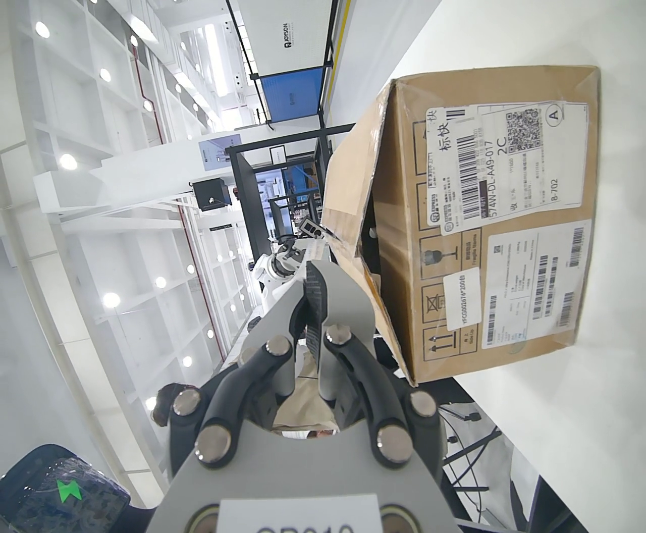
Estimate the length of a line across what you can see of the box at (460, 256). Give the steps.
Actual size ≈ 23.9 cm
Edge pixels: (460, 70), (460, 374)
Apparent size = 374 − 70 = 304 px
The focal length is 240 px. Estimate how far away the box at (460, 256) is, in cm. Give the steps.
Distance = focal length × actual size / apparent size = 240 × 23.9 / 304 = 18.9 cm
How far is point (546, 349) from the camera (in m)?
0.214
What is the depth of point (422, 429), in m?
0.062
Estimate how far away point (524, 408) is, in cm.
29.6
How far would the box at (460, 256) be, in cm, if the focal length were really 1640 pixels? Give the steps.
Distance = focal length × actual size / apparent size = 1640 × 23.9 / 304 = 128.9 cm
